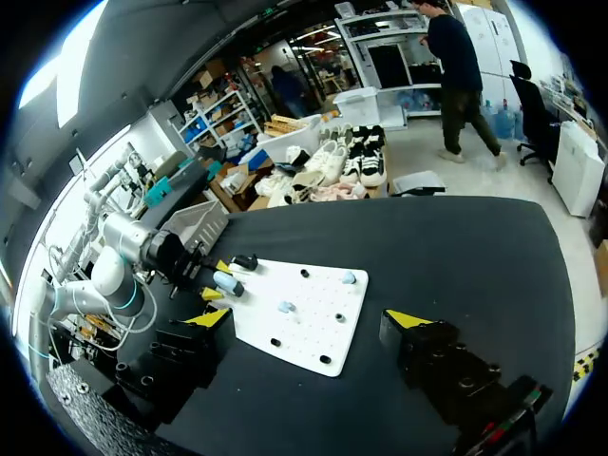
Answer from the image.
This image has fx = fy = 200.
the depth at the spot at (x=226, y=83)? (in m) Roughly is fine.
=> Somewhere near 2.49 m.
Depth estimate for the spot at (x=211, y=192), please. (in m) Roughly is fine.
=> 1.50 m, roughly.
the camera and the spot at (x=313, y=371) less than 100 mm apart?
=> Nope
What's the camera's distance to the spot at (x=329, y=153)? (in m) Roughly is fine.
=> Around 0.96 m.
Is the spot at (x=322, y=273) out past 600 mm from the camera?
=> Nope
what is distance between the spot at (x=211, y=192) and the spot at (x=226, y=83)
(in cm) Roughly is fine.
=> The distance is about 259 cm.
